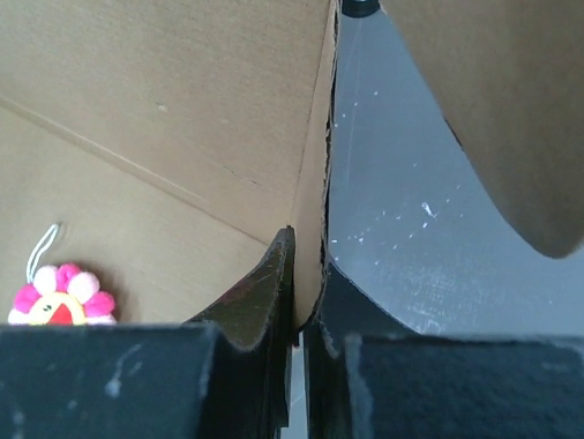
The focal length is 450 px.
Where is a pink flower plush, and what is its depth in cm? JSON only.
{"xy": [64, 295], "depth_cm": 27.9}
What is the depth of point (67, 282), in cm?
28.5
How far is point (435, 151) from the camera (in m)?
0.307
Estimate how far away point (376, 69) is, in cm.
31.8
